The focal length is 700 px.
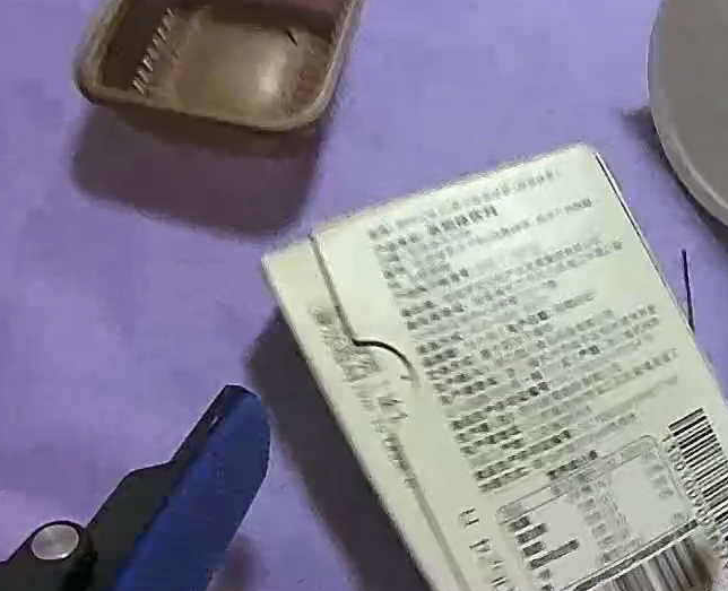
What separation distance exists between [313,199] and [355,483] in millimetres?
73

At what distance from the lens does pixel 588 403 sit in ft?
0.450

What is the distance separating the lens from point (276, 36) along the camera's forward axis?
0.198 metres

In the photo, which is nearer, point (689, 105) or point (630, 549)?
point (630, 549)

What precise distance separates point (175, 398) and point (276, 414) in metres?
0.025

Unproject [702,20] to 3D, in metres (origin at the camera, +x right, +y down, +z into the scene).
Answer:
(0.091, -0.075, 0.164)

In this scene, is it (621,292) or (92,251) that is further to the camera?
(92,251)

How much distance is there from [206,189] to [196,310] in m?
0.033

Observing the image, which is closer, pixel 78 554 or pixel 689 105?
pixel 78 554

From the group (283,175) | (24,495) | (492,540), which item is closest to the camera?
(492,540)

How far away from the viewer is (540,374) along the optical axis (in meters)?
0.139

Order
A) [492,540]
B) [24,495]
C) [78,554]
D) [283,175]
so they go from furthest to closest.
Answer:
1. [283,175]
2. [24,495]
3. [492,540]
4. [78,554]

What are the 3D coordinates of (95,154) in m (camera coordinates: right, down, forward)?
(-0.078, -0.037, 0.185)

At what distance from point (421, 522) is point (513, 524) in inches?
0.71

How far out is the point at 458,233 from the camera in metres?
0.147

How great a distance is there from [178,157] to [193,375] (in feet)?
0.196

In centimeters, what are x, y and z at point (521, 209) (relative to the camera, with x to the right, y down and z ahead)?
(3.5, -1.9, 15.0)

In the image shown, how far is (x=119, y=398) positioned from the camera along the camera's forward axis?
0.166 metres

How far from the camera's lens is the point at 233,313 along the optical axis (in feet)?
0.570

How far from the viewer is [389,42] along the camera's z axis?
0.200m

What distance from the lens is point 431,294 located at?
0.143 meters

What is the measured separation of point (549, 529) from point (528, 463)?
14mm

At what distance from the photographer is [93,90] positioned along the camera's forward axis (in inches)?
6.36
